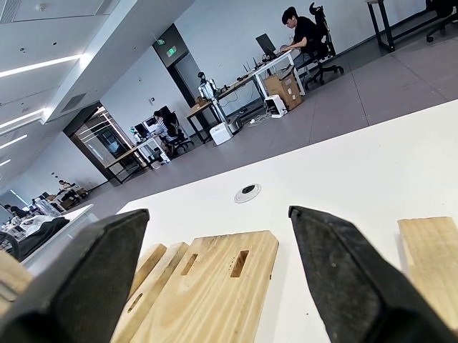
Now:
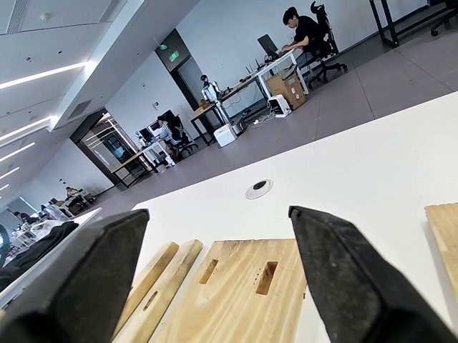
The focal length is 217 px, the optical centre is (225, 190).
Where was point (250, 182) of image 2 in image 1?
[240, 186]
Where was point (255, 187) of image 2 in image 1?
[243, 191]
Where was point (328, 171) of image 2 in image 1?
[313, 178]
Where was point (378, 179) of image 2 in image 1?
[359, 189]
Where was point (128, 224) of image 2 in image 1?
on the gripper
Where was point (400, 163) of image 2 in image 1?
[380, 175]
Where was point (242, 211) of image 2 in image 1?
[230, 215]
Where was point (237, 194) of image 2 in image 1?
[226, 196]
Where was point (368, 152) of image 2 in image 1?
[352, 161]
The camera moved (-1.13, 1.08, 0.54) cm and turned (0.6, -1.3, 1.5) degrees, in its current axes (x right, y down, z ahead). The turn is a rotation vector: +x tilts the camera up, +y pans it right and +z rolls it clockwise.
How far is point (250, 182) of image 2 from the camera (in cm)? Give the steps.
In image 1: (240, 186)
Lens distortion: small
Without the rotation = (240, 186) rotated by (-0.6, 1.3, -1.5) degrees = (245, 188)
Shift in y = 188 − 182 = 6 px, too small to triangulate
Depth ≈ 46.3 cm
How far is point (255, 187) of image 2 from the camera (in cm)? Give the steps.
In image 1: (243, 191)
Lens distortion: small
Without the rotation = (243, 191) rotated by (-0.6, 1.3, -1.5) degrees = (248, 193)
Shift in x = 248 − 255 = -7 px, too small to triangulate
Depth ≈ 43.4 cm
